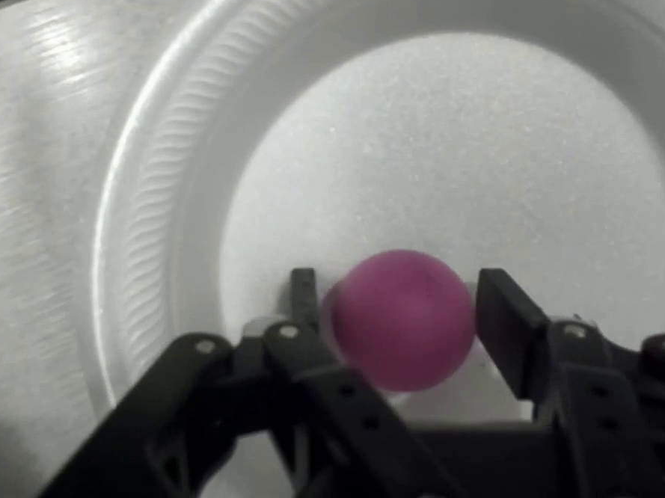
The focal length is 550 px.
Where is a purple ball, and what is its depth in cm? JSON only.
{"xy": [403, 320], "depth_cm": 14.1}
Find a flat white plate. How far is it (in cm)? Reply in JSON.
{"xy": [486, 138], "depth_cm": 17.0}
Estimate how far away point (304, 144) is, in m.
0.16
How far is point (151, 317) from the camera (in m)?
0.15
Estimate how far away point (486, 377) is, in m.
0.18
